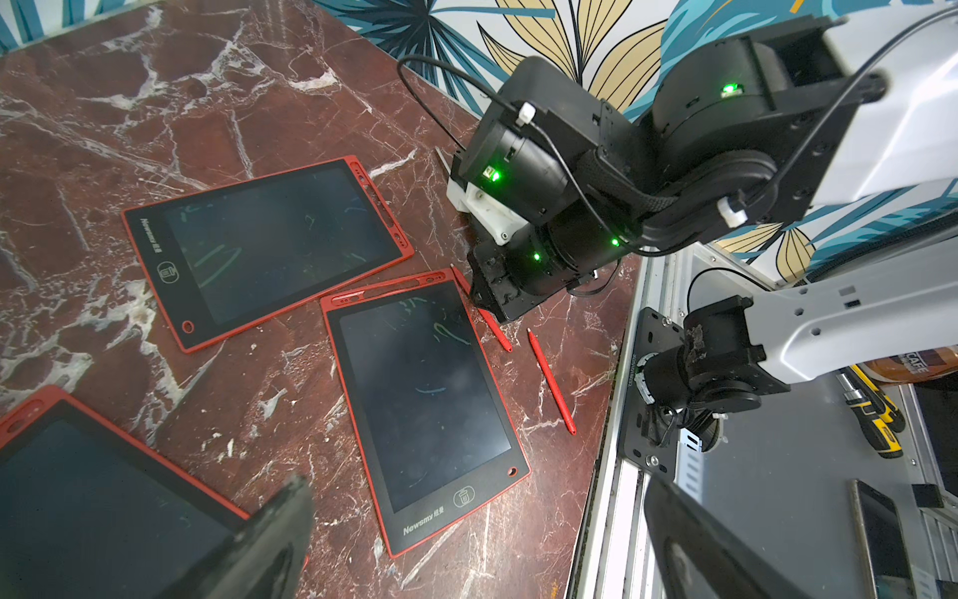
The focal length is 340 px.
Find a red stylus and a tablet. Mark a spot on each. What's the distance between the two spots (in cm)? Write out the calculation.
Red stylus: at (534, 342), depth ≈ 39.4 cm
Tablet: at (244, 248), depth ≈ 32.5 cm
Difference in the image plane ≈ 30.8 cm
Depth difference = 39.4 − 32.5 = 6.9 cm
Distance = √(difference in the image plane² + depth difference²) = √(30.8² + 6.9²) = 31.6 cm
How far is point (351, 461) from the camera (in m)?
0.288
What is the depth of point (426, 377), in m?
0.335
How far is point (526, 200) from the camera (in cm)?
19.7
